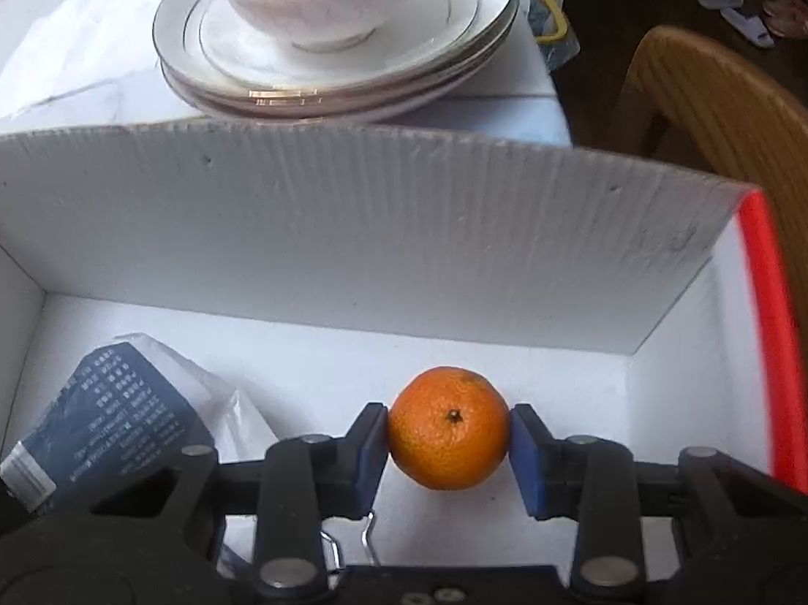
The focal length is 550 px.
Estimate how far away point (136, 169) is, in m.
0.14
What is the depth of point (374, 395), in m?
0.20
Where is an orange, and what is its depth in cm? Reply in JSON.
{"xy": [449, 427], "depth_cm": 13.3}
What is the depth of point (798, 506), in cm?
6.5
